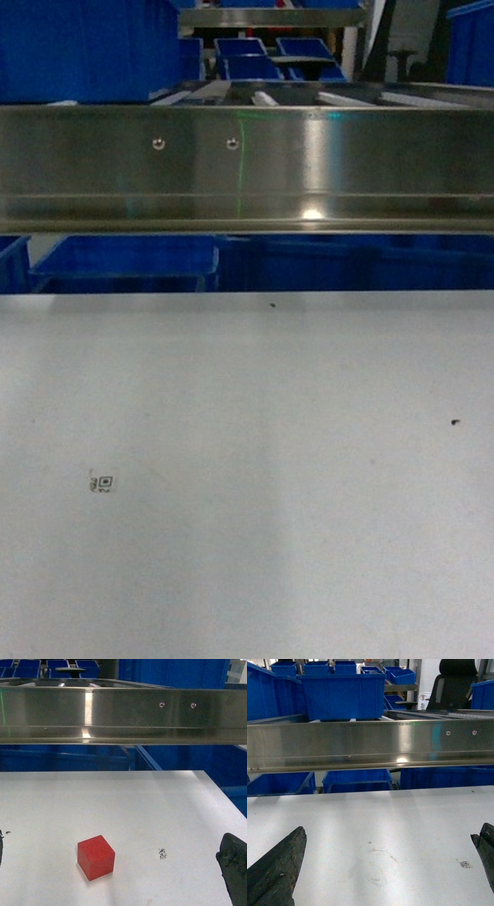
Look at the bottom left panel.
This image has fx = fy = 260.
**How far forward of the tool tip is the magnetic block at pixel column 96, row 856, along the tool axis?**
about 149 mm

